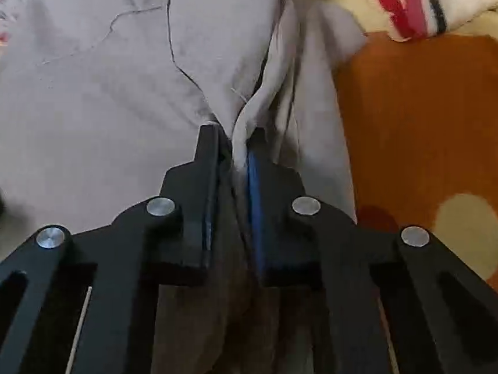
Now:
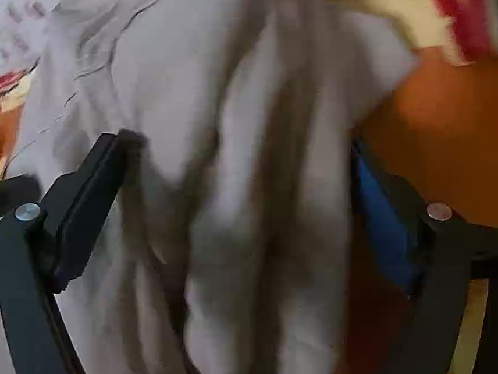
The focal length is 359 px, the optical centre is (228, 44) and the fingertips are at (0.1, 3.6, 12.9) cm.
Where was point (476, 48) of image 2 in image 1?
[413, 31]
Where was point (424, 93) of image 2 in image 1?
[374, 61]
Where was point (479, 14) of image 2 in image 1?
[416, 8]
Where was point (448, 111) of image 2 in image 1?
[393, 73]
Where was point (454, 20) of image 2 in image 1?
[395, 13]
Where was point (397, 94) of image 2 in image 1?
[351, 63]
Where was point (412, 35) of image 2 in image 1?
[362, 23]
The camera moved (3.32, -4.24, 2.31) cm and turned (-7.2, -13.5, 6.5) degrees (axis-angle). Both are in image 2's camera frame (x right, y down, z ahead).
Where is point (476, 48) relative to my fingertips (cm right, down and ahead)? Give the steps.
Match in image 1: (413, 31)
Lens distortion: large, but it mostly cancels out here
Without the rotation = (413, 31) rotated by (7.2, 13.5, -6.5) degrees = (536, -52)
Disparity in y = -52 - 48 = -100 px
Pixels from centre = -52 - 44 = -96 px
Depth = (focal length * move down - pixels from centre * move ahead) / disparity = (359 * (-4.24) - (-96) * 2.31) / (-100) = (-1522.16 - (-221.76)) / (-100) = -1300.4 / (-100) = 13.0 cm
Right of the camera ≈ 10.9 cm
Down from the camera ≈ 0.2 cm
Offset = (right, down, depth) - fingertips = (10.9, 0.2, 13.0) - (0.1, 3.6, 12.9) = (10.8, -3.4, 0.1) cm
If I closed now, would that point be between the fingertips? no
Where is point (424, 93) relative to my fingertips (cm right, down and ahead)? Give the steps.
Match in image 1: (374, 61)
Lens distortion: large, but it mostly cancels out here
Without the rotation = (374, 61) rotated by (7.2, 13.5, -6.5) degrees = (485, -9)
Disparity in y = -9 - 93 = -102 px
Pixels from centre = -9 - 44 = -53 px
Depth = (focal length * move down - pixels from centre * move ahead) / disparity = (359 * (-4.24) - (-53) * 2.31) / (-102) = (-1522.16 - (-122.43)) / (-102) = -1399.73 / (-102) = 13.7 cm
Right of the camera ≈ 8.5 cm
Down from the camera ≈ 2.1 cm
Offset = (right, down, depth) - fingertips = (8.5, 2.1, 13.7) - (0.1, 3.6, 12.9) = (8.4, -1.5, 0.8) cm
If I closed now, would that point be between the fingertips? no
